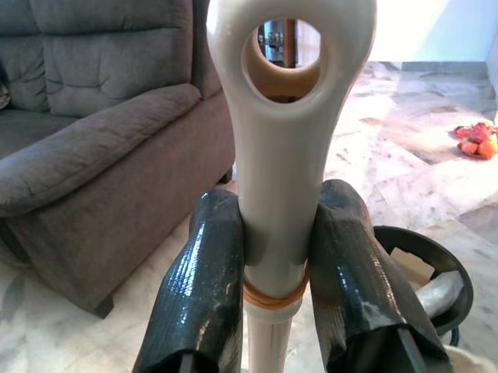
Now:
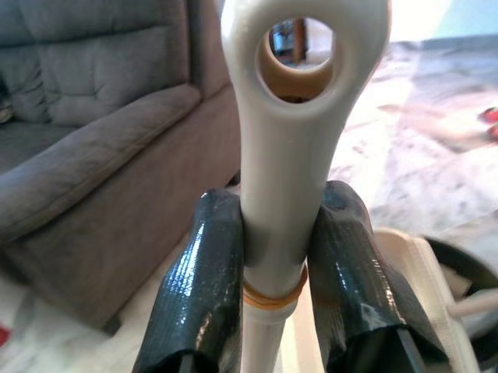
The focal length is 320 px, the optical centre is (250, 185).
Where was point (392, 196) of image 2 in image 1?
[371, 199]
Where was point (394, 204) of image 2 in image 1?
[372, 206]
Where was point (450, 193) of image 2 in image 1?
[422, 199]
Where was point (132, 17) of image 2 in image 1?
[143, 17]
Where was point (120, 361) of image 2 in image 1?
[112, 340]
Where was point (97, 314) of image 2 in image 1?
[93, 292]
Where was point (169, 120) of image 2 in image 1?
[172, 114]
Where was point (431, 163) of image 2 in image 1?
[406, 172]
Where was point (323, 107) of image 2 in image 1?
moved
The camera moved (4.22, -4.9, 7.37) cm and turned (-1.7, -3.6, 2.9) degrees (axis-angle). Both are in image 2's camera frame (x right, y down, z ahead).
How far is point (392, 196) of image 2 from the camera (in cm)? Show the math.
In image 1: (371, 199)
Lens distortion: small
Corrected for the turn = (371, 199) rotated by (1.7, 3.6, -2.9) degrees = (395, 183)
Shift in y = 183 - 196 = -13 px
Pixels from centre = 183 - 185 = -2 px
Depth = (focal length · move down - pixels from centre · move ahead) / shift = (320 · (-4.9) - (-2) · 7.37) / (-13) = (-1568 - (-14.74)) / (-13) = -1553.26 / (-13) = 119.5 cm
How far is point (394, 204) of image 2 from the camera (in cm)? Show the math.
In image 1: (372, 206)
Lens distortion: small
Corrected for the turn = (372, 206) rotated by (1.7, 3.6, -2.9) degrees = (396, 190)
Shift in y = 190 - 204 = -14 px
Pixels from centre = 190 - 185 = 5 px
Depth = (focal length · move down - pixels from centre · move ahead) / shift = (320 · (-4.9) - 5 · 7.37) / (-14) = (-1568 - 36.85) / (-14) = -1604.85 / (-14) = 114.6 cm
